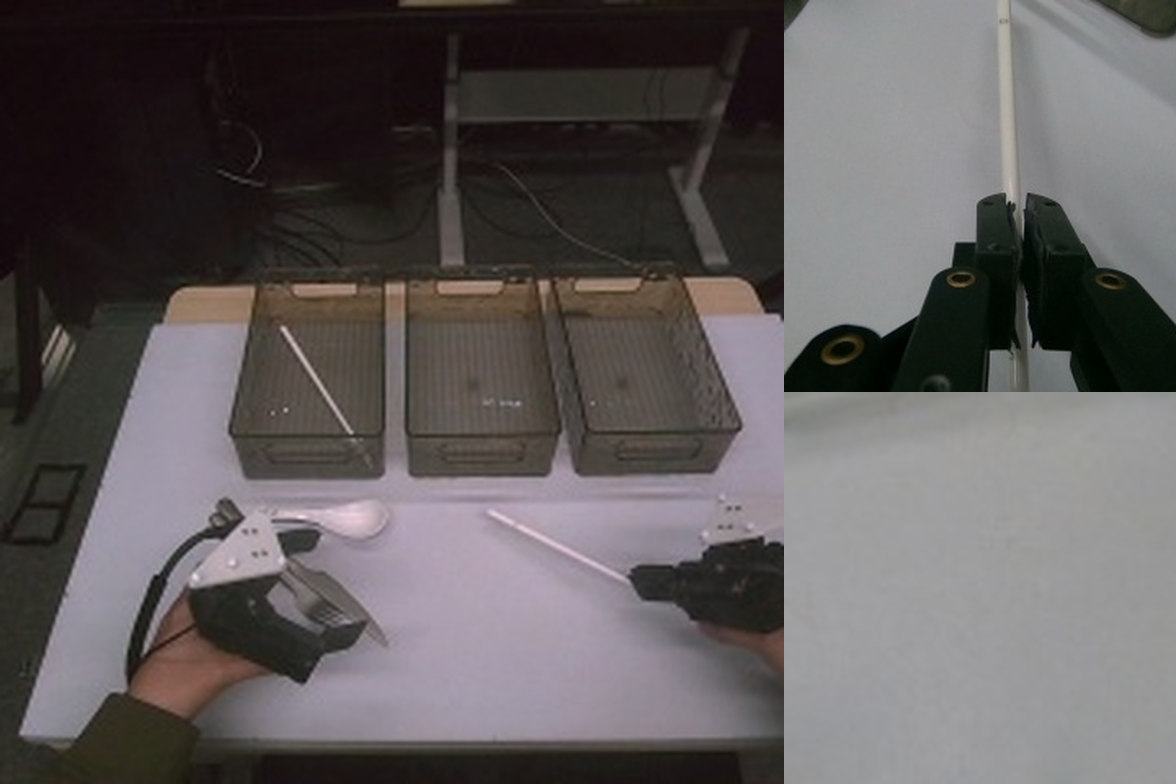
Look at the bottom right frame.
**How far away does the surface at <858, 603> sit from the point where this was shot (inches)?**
8.5 inches.

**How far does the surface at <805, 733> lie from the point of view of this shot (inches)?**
7.3 inches.

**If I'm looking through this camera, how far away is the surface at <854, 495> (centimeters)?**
24.8 centimeters.

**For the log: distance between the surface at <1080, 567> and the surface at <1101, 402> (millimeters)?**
87 millimeters.

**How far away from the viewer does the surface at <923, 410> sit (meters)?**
0.286 meters.

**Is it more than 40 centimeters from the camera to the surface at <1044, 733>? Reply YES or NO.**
NO.

